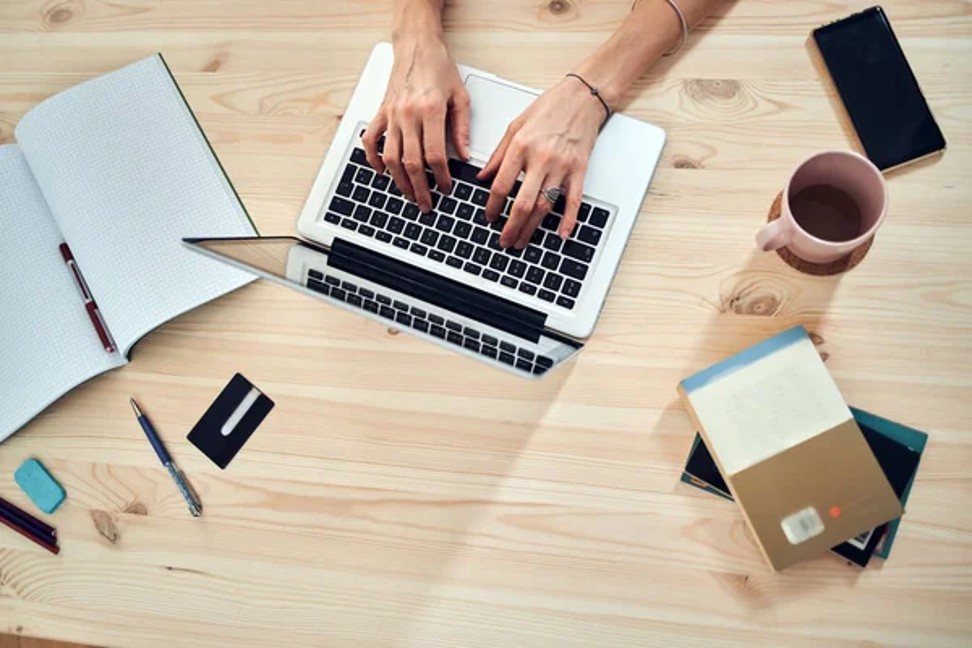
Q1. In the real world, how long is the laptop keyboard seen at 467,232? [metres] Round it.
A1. 0.26m

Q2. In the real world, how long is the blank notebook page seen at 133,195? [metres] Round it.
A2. 0.27m

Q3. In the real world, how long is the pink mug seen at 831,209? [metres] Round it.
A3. 0.13m

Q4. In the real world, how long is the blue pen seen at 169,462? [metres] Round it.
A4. 0.14m

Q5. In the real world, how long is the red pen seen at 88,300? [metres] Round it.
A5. 0.13m

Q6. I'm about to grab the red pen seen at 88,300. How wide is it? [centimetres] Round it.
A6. 1cm

